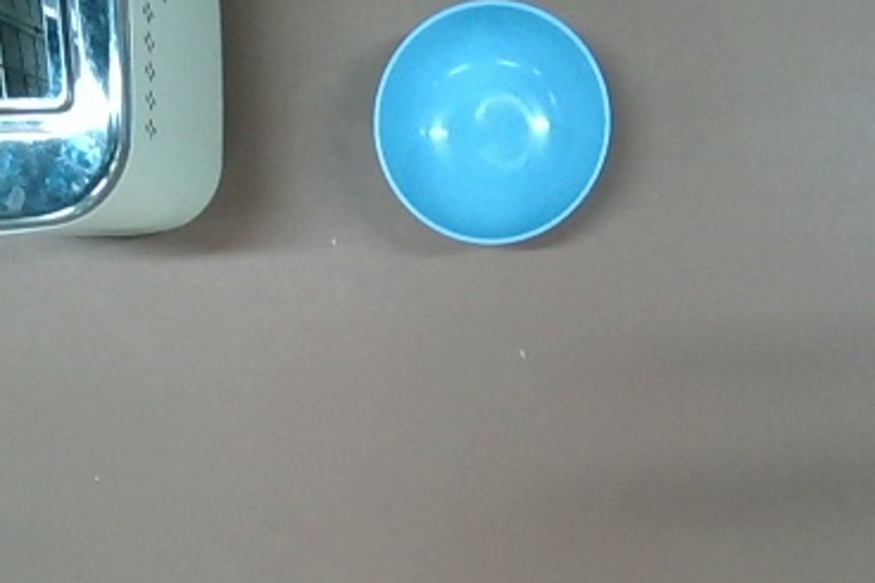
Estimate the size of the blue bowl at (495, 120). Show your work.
Physical span ≈ 13.6 cm
Opposite edges: (492, 1), (492, 243)
Span in pixels = 243 - 1 = 242 px
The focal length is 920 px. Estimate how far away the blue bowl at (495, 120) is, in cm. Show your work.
Depth = focal length * physical span / span in pixels = 920 * 13.6 / 242 = 51.7 cm
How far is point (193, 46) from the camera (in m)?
0.495
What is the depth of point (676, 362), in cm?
59.1
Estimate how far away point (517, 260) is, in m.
0.583
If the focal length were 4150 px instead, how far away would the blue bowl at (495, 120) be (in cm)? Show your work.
Depth = focal length * physical span / span in pixels = 4150 * 13.6 / 242 = 233.2 cm
